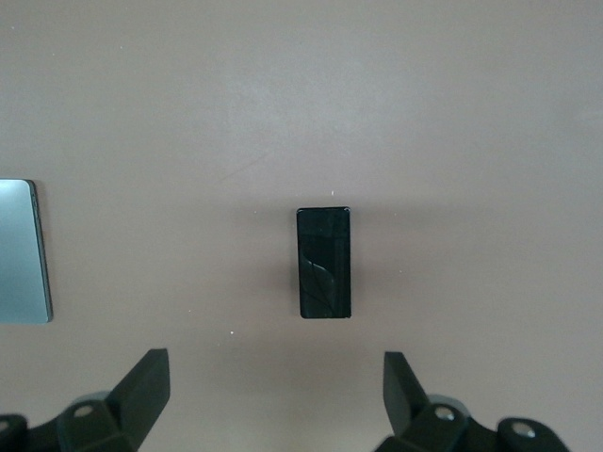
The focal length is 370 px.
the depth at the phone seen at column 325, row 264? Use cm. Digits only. 50.0
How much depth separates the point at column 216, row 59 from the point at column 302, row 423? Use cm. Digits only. 9.9
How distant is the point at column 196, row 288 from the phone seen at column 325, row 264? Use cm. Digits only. 18.9
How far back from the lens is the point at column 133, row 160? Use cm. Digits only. 49.1
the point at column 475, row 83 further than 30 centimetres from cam Yep
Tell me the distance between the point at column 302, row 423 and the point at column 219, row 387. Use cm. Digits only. 14.1
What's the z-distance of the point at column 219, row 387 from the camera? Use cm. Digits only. 55.4
